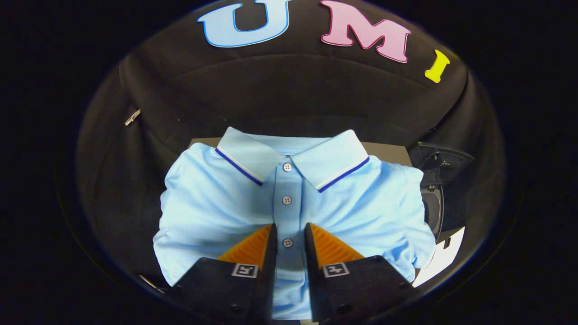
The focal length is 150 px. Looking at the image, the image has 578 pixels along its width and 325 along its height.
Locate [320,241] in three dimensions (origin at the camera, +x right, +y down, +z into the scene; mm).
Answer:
(24, 74, 114)

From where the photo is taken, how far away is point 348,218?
157 millimetres

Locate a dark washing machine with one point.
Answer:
(435, 203)

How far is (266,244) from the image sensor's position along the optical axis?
111 millimetres

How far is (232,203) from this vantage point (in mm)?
167

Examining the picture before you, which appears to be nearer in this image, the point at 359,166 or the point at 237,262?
the point at 237,262

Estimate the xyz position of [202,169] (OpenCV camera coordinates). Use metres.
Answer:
(-0.127, 0.002, 0.183)

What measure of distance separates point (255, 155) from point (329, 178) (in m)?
0.101

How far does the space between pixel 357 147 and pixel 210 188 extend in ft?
0.667

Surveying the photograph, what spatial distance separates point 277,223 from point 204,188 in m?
0.109

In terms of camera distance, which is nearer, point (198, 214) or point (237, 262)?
point (237, 262)

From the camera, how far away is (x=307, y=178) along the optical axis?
7.03 inches

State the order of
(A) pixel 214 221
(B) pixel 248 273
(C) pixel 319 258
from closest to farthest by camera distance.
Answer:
(B) pixel 248 273 < (C) pixel 319 258 < (A) pixel 214 221

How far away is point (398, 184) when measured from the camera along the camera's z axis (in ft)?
0.556

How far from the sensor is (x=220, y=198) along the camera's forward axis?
0.168 metres

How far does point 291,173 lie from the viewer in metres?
0.183

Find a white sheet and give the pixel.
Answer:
(445, 257)

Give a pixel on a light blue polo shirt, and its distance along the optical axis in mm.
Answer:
[216, 212], 160 mm

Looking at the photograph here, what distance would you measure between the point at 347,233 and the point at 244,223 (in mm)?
121

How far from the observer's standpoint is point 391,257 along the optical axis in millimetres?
126
